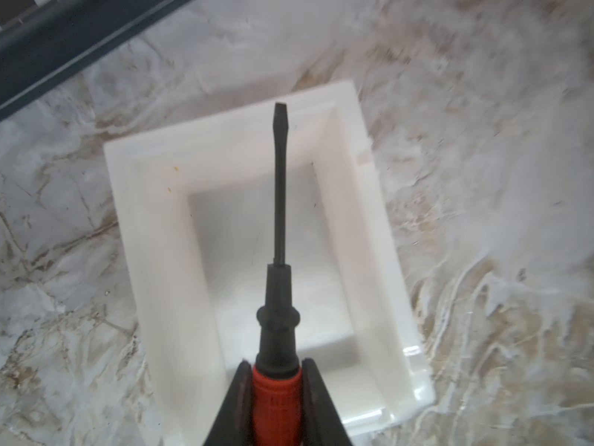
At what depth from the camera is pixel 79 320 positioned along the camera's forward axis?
17.2 centimetres

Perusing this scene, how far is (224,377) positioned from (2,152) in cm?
23.6

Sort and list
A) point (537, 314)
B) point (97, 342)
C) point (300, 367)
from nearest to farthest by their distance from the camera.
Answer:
1. point (300, 367)
2. point (97, 342)
3. point (537, 314)

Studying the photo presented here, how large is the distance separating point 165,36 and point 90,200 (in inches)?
5.28

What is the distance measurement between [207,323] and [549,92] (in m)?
0.31

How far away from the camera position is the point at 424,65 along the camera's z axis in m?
0.21

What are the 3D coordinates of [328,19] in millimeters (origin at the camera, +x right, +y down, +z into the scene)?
(24, -150, 206)

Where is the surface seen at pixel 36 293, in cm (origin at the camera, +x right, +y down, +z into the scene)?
(-19.8, 5.0, 17.1)

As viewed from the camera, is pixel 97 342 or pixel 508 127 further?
pixel 508 127

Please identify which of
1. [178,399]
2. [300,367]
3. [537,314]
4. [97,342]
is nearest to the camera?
[300,367]

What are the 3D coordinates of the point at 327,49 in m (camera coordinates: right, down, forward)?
(0.023, -0.127, 0.204)

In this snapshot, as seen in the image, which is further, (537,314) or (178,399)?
(537,314)

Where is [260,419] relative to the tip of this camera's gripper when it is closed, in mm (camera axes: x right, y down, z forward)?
(-1, -5, -27)

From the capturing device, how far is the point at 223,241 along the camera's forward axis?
0.18m

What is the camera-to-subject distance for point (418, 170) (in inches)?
7.95

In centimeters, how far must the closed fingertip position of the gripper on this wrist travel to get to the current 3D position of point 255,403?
2.3

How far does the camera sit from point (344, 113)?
11.9 centimetres

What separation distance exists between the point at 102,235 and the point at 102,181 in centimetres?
3.9

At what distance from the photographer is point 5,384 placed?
164 millimetres

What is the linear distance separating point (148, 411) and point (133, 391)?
1.8 centimetres

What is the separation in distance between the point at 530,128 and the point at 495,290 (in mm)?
120

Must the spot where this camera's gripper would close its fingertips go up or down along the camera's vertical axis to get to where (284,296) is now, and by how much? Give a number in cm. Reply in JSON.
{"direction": "up", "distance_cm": 3.2}

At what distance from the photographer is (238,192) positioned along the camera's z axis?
187 mm

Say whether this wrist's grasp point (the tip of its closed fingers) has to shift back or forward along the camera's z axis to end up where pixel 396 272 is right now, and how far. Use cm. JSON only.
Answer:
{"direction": "forward", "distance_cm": 2.3}

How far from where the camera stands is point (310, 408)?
6.6 cm

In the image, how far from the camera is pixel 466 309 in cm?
19.6
